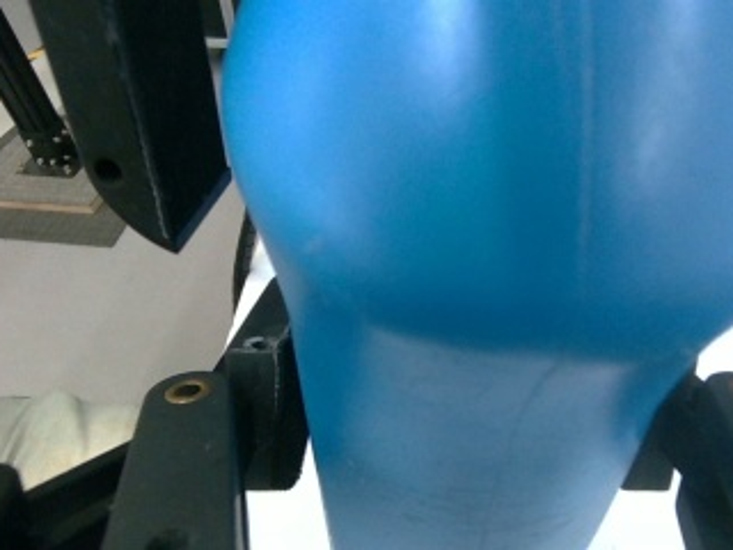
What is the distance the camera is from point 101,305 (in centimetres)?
115.6

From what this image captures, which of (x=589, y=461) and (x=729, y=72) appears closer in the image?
(x=729, y=72)

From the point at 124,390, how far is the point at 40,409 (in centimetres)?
66.8

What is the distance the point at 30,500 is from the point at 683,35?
0.285 feet

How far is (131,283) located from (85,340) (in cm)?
17.0

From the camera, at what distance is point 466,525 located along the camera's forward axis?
73mm

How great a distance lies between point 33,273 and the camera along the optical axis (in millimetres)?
1232

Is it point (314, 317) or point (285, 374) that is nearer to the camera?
point (314, 317)

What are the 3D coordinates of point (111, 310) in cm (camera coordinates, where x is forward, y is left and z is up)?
(114.8, 57.4, -8.0)

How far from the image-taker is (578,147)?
39 mm

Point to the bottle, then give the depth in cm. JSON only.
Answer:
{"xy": [525, 230], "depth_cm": 4.1}

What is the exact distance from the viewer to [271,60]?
45 mm

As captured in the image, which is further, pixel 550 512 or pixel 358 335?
pixel 550 512

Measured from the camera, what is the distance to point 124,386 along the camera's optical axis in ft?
3.322

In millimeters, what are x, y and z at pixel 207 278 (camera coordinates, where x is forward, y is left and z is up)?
(1201, 375, -8)

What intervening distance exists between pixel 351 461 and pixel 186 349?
42.09 inches

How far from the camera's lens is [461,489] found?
0.217ft

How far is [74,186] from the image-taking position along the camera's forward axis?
144.0 centimetres
